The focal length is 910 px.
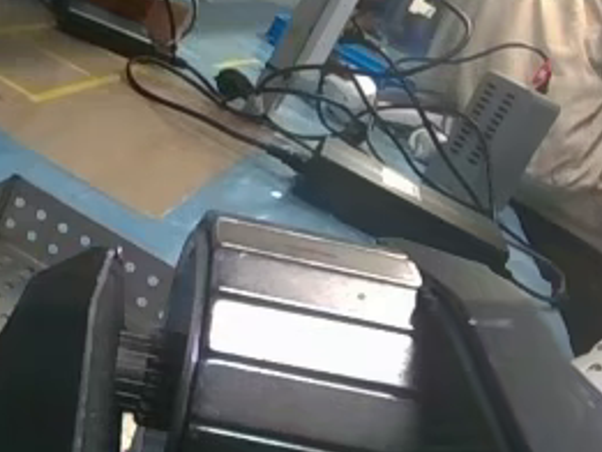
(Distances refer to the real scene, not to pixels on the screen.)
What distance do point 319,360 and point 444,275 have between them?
16mm

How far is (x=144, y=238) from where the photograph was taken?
608 mm

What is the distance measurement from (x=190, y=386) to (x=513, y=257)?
1055mm

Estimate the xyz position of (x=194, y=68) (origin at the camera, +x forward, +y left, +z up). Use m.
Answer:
(1.161, 0.137, 0.203)

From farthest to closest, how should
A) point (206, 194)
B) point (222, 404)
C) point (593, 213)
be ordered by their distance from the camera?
point (593, 213), point (206, 194), point (222, 404)

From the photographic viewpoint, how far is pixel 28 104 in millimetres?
725

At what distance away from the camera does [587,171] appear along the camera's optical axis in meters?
1.47

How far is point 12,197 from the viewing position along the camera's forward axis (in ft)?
1.62

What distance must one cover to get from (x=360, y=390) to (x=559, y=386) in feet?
0.06

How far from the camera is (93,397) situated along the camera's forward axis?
0.07 meters

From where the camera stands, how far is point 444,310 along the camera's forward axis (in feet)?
0.29

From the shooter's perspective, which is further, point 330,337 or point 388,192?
point 388,192

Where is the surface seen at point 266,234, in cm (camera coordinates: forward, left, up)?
(9.5, 0.4, -0.1)

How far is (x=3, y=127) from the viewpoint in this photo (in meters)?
0.66

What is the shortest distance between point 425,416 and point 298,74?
95.2cm

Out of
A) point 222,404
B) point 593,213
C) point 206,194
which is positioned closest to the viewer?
point 222,404

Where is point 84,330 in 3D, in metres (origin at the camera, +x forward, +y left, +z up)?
(0.076, 0.018, -0.009)

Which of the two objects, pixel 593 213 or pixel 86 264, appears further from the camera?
pixel 593 213

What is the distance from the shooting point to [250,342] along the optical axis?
0.279ft

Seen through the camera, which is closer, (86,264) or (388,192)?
(86,264)

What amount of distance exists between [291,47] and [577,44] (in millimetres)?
608

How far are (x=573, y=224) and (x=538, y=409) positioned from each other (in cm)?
150.8

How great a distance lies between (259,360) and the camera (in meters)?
0.08
